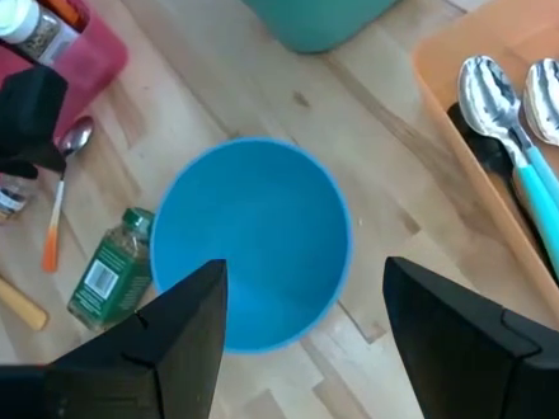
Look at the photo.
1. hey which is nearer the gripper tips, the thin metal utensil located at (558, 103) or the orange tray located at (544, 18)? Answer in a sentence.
Comparing the thin metal utensil located at (558, 103) with the orange tray, the fingertips are nearer to the thin metal utensil.
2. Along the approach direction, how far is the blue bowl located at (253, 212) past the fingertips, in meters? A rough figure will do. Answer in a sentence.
The blue bowl located at (253, 212) lies ahead of the gripper tips, along the gripper axis, by 0.23m.
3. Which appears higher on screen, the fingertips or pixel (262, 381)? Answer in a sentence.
In the image, the fingertips appear higher than pixel (262, 381).
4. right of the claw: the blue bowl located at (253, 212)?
no
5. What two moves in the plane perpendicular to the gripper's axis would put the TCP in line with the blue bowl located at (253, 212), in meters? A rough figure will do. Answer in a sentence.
To center the blue bowl located at (253, 212) on the tool axis, the gripper moves 0.03m left and 0.07m down.
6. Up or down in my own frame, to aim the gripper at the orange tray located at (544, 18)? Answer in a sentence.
For pointing at the orange tray located at (544, 18), the required vertical shift in the gripper frame is up.
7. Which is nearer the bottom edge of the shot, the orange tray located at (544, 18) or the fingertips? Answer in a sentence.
The fingertips are nearer the bottom of the shot than the orange tray located at (544, 18).
